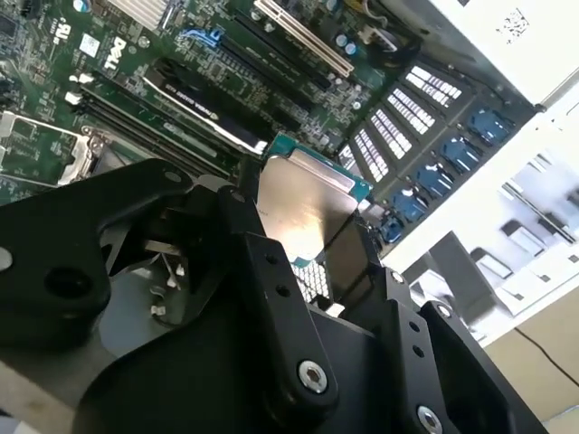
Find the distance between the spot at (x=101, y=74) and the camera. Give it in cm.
28.4
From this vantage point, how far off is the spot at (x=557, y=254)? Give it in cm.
43.4
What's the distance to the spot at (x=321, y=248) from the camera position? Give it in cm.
15.8
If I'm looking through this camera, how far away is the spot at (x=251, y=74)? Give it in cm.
28.8
